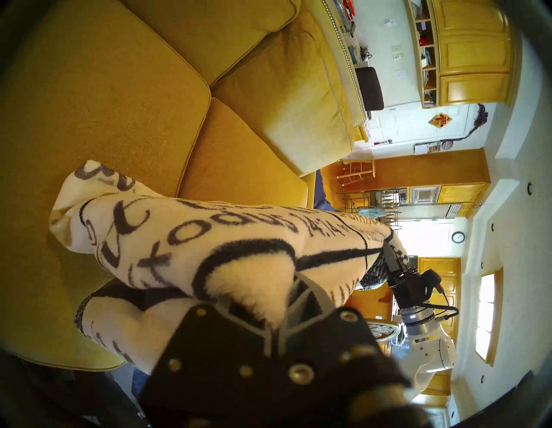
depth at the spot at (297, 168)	94 centimetres.
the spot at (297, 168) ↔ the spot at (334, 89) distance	35 centimetres.
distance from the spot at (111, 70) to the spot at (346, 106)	81 centimetres.
